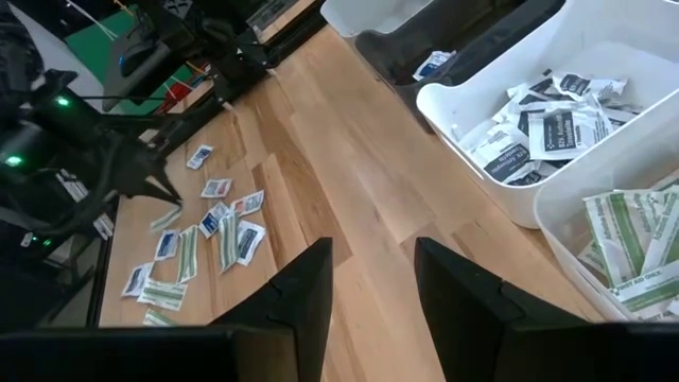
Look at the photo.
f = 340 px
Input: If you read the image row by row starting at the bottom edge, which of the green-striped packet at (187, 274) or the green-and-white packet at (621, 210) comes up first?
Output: the green-striped packet
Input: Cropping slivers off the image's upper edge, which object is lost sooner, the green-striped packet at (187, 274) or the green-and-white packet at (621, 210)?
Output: the green-and-white packet
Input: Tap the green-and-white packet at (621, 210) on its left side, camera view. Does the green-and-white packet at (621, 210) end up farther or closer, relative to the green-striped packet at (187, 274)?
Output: farther
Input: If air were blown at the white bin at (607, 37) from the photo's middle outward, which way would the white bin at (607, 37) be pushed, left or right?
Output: right
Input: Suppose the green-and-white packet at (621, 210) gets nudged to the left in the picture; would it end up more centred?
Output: yes
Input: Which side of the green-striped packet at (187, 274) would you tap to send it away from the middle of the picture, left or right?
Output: right
